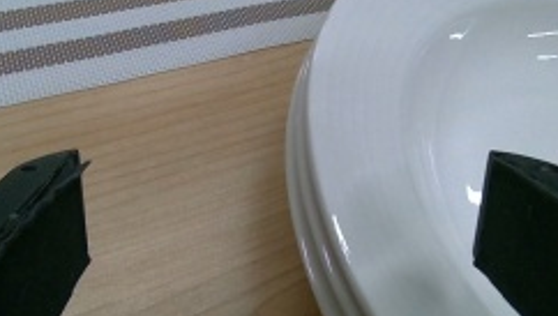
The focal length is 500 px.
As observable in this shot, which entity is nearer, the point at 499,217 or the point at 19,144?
the point at 499,217

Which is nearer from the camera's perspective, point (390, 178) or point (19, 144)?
point (390, 178)

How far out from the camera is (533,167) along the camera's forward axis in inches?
3.57

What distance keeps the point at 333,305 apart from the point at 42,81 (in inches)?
5.12

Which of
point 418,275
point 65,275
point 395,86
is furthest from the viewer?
point 395,86

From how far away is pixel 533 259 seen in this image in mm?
86

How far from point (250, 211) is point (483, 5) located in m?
0.10

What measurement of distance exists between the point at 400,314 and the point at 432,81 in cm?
8.2

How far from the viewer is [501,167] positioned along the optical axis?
9.2cm

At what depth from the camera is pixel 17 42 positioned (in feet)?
0.60

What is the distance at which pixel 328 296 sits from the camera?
11.4cm

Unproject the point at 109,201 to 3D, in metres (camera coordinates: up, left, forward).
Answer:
(-0.014, 0.054, 0.155)

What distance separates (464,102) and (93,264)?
131 millimetres

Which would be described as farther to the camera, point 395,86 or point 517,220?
point 395,86

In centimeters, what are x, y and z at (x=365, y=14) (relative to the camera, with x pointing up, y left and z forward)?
(4.3, -2.5, 15.1)

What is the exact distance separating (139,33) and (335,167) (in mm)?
115

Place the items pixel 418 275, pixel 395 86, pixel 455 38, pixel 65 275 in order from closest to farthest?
pixel 65 275
pixel 418 275
pixel 395 86
pixel 455 38

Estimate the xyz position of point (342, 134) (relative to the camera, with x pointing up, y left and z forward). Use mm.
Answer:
(6, -15, 126)

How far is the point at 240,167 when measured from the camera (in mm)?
172

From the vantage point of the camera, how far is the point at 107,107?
174 millimetres

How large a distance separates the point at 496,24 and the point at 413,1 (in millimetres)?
37

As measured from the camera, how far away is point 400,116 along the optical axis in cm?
14.1

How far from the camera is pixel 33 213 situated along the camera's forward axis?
7.3 centimetres
